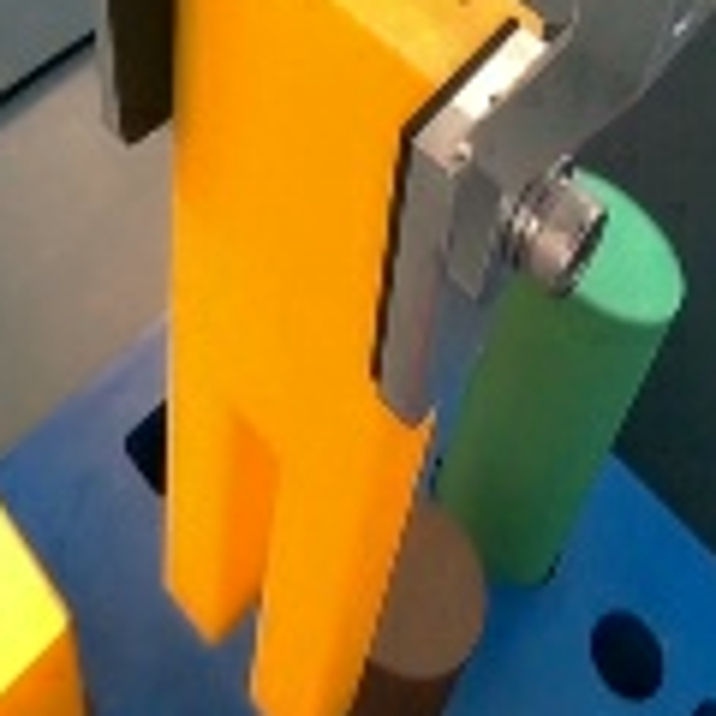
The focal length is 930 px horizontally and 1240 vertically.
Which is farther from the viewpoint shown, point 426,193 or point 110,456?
point 110,456

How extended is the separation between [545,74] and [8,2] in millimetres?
390

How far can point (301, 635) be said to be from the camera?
18.9 cm

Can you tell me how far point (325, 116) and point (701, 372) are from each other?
0.862 ft

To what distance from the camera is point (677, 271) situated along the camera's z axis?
23.3 cm

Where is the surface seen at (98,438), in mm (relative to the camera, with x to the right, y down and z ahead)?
(-87, 20, 305)

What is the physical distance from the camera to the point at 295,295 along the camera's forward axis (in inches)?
5.94

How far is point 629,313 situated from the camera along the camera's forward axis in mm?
225

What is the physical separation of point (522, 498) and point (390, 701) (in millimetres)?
66

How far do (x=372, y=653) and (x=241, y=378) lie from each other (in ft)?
0.269

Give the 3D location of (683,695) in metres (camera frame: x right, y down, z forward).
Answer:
(0.098, 0.077, 0.294)

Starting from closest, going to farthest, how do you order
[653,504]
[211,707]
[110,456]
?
[211,707] < [110,456] < [653,504]

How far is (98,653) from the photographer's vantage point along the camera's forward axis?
0.271m

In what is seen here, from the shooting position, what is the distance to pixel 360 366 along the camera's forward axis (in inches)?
5.74

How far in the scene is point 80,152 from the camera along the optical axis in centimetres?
42.9

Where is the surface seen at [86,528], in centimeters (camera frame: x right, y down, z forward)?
(-8.7, 4.1, 28.9)

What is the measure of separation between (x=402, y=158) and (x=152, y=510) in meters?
0.197

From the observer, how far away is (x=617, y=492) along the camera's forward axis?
326 mm

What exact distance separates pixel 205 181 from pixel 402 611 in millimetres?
113

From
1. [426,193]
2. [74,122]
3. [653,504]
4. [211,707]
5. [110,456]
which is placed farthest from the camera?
[74,122]

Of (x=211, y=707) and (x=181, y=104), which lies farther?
(x=211, y=707)

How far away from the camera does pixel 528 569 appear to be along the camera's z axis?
0.971 feet

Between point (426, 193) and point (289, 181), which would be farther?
point (289, 181)
